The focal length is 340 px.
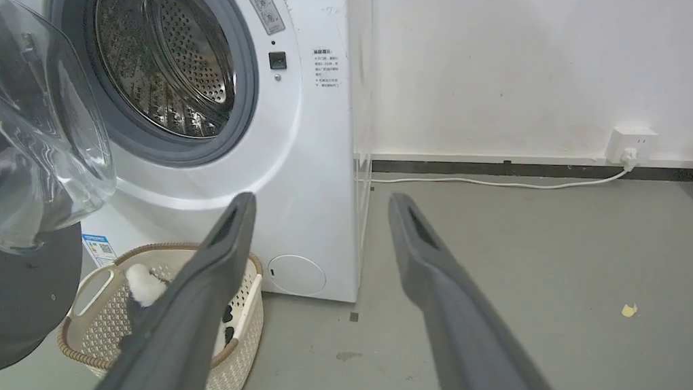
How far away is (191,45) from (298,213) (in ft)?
1.672

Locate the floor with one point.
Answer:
(559, 268)

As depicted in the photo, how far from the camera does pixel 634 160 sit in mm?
927

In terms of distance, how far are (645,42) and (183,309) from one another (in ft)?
3.672

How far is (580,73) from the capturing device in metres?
0.869

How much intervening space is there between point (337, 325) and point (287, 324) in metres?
0.098

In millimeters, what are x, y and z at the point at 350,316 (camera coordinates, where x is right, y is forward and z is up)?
(6, 667, -239)

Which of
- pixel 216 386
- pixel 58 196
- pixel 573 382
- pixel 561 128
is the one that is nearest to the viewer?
pixel 58 196

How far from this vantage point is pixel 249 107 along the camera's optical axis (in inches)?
18.25

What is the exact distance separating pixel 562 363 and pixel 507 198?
0.474 meters

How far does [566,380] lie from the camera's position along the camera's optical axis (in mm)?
561

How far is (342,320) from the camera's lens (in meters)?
0.659

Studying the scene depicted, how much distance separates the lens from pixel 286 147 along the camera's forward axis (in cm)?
48.6

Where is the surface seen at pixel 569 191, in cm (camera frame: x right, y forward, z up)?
(61.5, 97.5, 1.0)

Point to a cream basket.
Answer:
(97, 349)

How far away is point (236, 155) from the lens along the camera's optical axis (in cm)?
51.5

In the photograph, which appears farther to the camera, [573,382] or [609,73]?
[609,73]

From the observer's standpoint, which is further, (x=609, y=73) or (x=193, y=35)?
(x=609, y=73)

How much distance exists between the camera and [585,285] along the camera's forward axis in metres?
0.715
